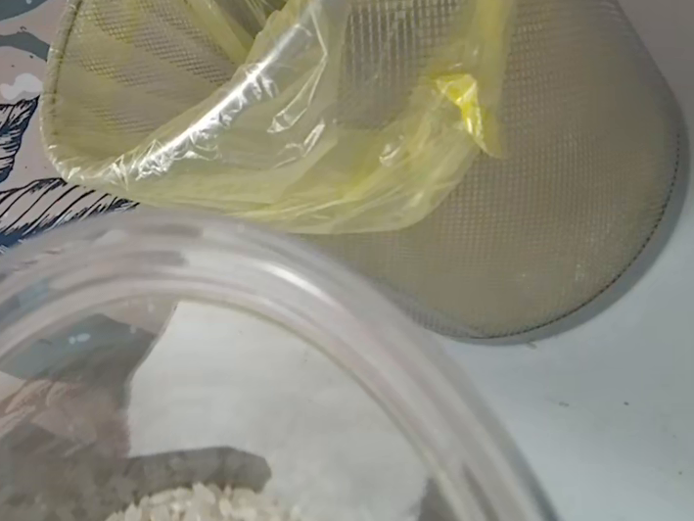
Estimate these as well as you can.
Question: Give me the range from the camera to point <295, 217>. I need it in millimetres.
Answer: 272 mm.

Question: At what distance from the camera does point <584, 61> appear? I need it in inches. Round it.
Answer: 13 in.

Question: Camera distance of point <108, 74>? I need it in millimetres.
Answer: 373 mm.

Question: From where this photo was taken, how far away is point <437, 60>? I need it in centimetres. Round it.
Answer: 25 cm.

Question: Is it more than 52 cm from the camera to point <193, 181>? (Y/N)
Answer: N.

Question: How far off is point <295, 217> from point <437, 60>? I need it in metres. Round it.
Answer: 0.08 m.

